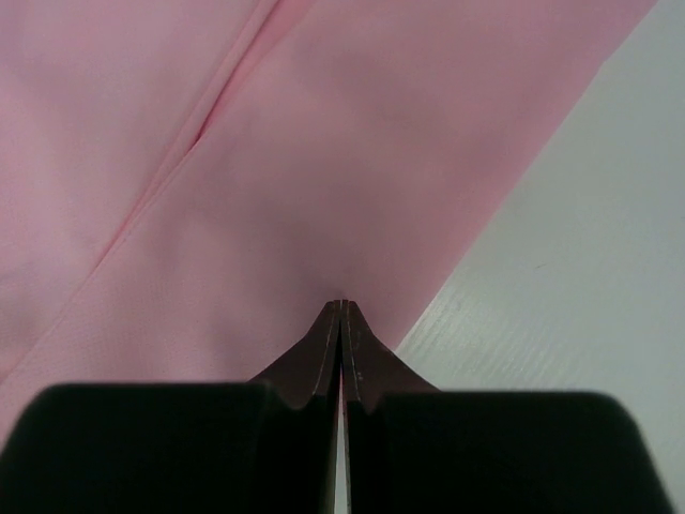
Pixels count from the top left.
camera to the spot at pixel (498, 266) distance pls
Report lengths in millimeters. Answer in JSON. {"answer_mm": 165}
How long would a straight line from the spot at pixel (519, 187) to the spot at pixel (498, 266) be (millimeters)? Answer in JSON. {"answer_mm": 32}
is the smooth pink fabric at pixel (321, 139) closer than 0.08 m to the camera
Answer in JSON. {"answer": false}
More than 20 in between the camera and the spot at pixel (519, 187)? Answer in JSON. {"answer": false}
